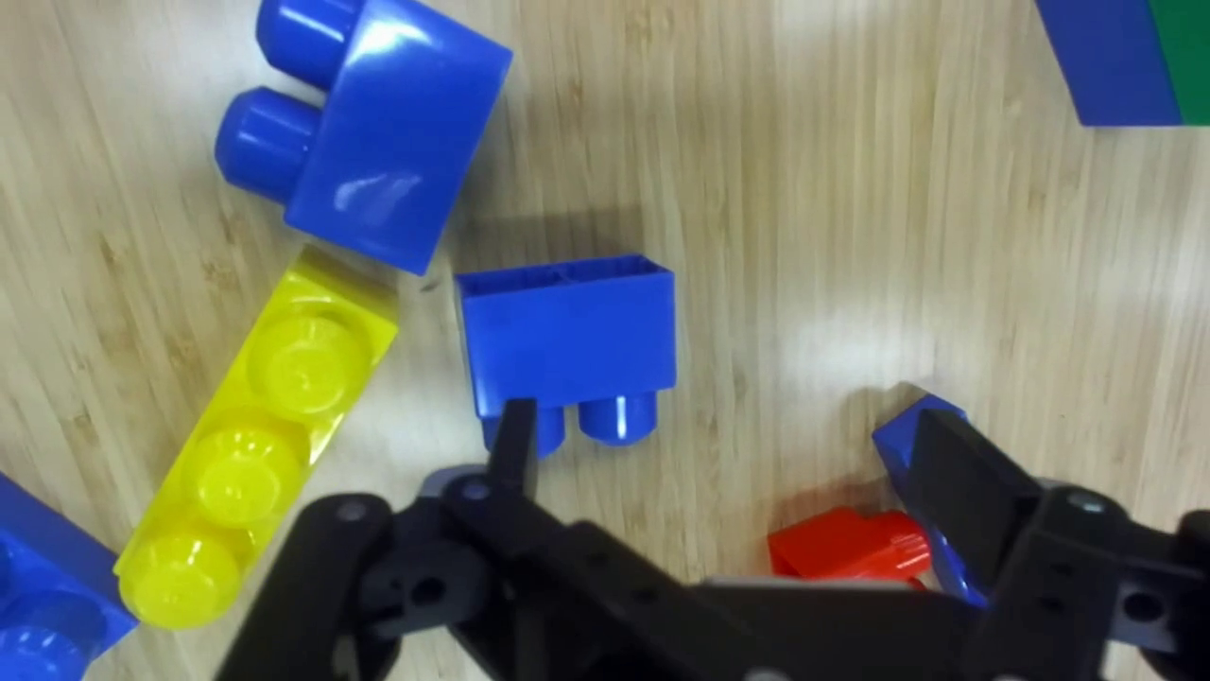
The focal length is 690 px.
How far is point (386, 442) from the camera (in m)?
0.232
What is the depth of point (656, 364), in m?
0.209
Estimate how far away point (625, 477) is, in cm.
26.0
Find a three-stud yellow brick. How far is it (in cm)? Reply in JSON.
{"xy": [250, 472], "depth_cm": 16.6}
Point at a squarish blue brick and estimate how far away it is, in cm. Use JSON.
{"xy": [572, 332], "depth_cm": 19.7}
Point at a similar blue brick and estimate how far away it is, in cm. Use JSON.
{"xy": [396, 141], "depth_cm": 17.4}
